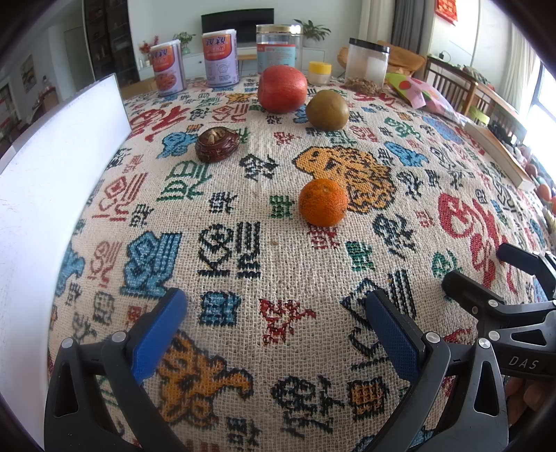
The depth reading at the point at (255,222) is 0.143 meters.
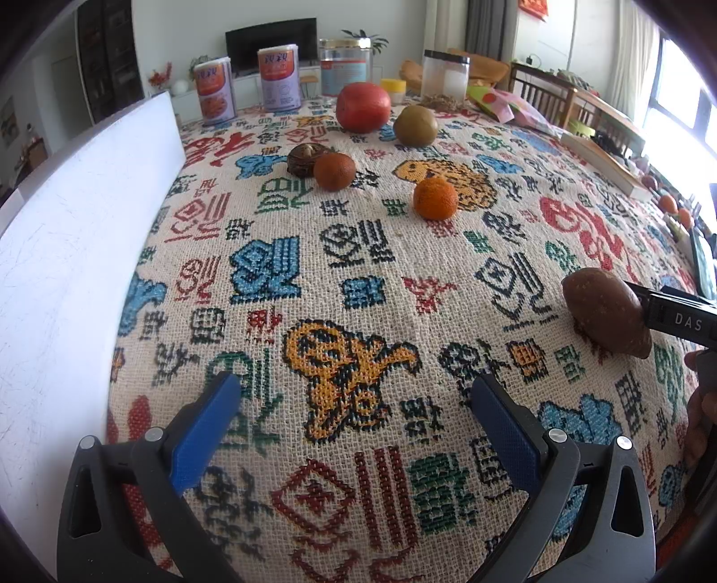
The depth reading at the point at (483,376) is 0.101 meters.
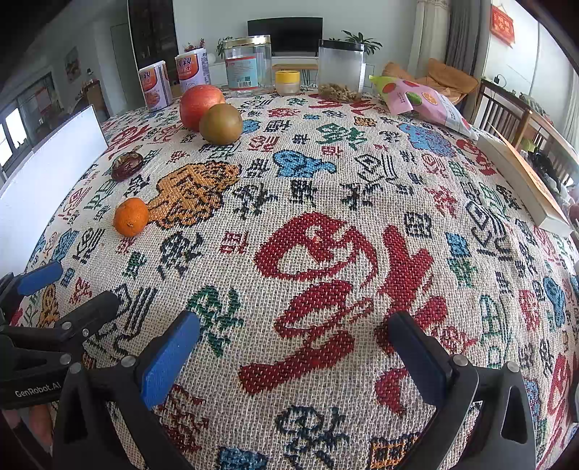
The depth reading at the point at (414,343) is 0.078 meters.
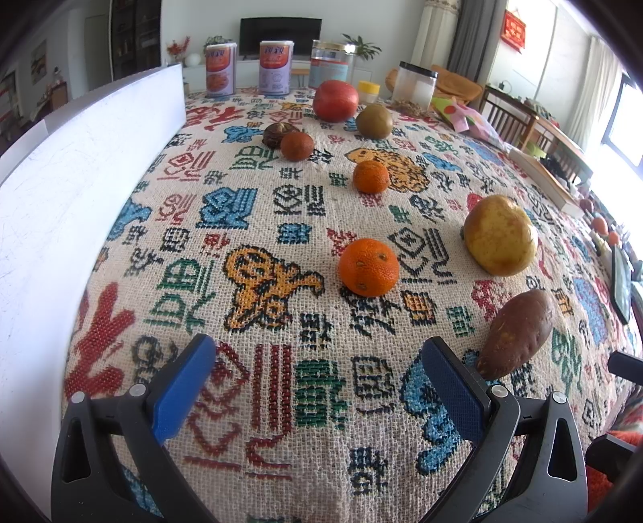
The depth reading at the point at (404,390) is 0.108 meters.
